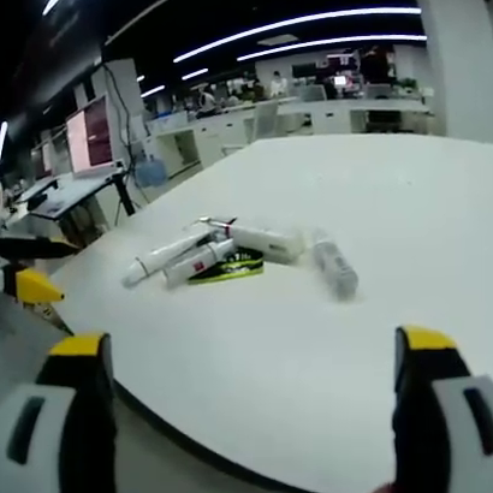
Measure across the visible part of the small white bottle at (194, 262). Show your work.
Actual size ≈ 12.0 cm
Endpoints: (166, 278), (233, 242)
Size in pixels = sqrt((233 - 166)^2 + (278 - 242)^2) = 76 px
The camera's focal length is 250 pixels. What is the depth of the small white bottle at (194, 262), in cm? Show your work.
Distance = focal length * actual size / size in pixels = 250 * 12.0 / 76 = 39.5 cm
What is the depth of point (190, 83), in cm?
514.9
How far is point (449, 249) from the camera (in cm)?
29.2
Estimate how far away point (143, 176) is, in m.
3.567
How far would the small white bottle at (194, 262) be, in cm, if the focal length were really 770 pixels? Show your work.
Distance = focal length * actual size / size in pixels = 770 * 12.0 / 76 = 121.6 cm
